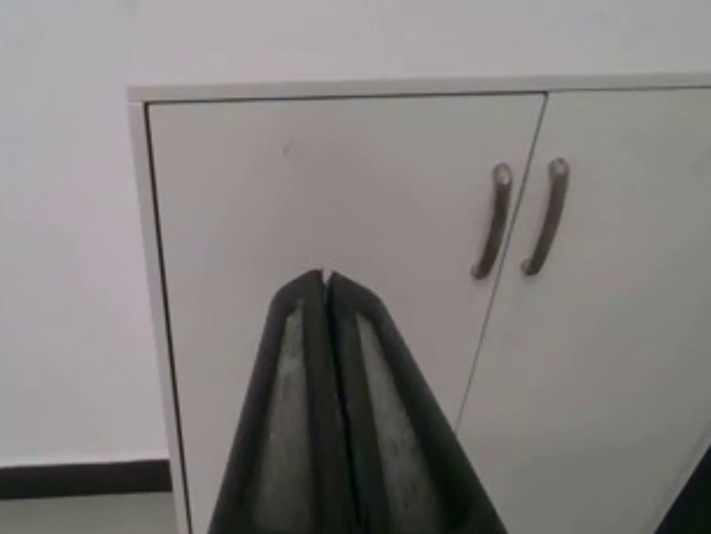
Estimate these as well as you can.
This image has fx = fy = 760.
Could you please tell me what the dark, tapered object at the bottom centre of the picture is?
It is the gripper, with its two fingers held together.
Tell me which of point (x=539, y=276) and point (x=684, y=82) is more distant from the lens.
point (x=539, y=276)
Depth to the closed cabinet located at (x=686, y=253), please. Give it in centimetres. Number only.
57.9
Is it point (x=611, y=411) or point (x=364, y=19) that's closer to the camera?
point (x=364, y=19)
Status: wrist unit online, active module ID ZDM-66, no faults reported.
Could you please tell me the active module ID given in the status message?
It is ZDM-66.
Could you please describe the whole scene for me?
A pale two-door cabinet with curved metal handles stands against a white wall, and both of its doors are shut. In the foreground, a dark gripper with its two fingers together points toward the cabinet. A dark baseboard and a bit of grey floor can be seen at the lower left.
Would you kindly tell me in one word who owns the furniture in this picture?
Unknown
